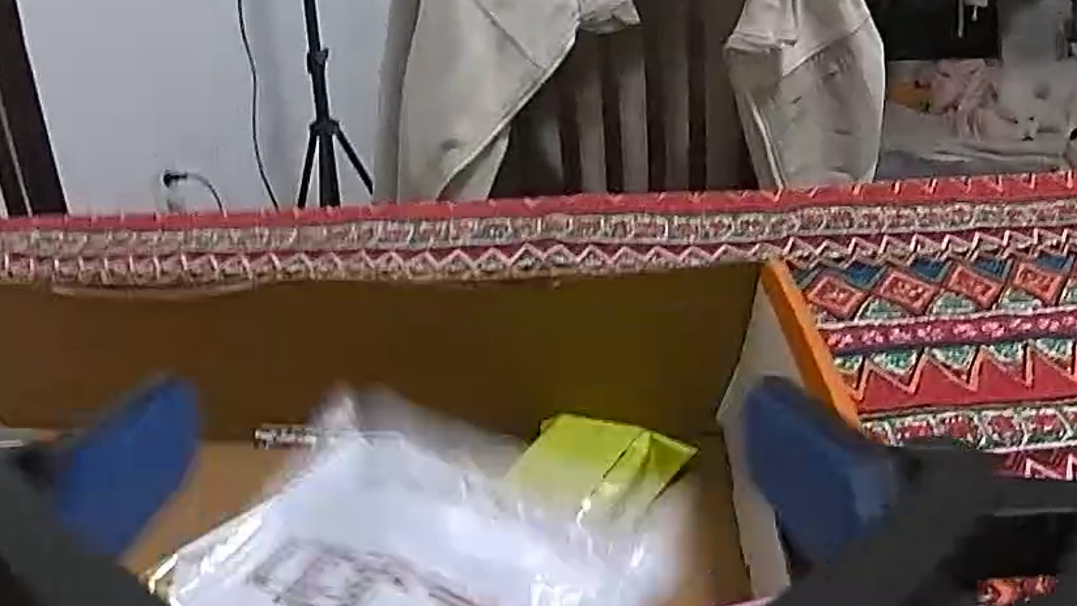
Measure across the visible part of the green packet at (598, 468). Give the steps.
Physical size ≈ 4.5 cm
Edge pixels: (530, 443), (662, 493)
Size in the image = √((662 − 530)² + (493 − 443)²) = 141 px
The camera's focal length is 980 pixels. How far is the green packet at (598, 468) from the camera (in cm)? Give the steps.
Depth = focal length × physical size / size in the image = 980 × 4.5 / 141 = 31.3 cm
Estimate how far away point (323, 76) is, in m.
1.799
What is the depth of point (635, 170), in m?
1.149
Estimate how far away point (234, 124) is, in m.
1.761
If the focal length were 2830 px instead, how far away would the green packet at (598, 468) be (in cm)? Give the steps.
Depth = focal length × physical size / size in the image = 2830 × 4.5 / 141 = 90.3 cm
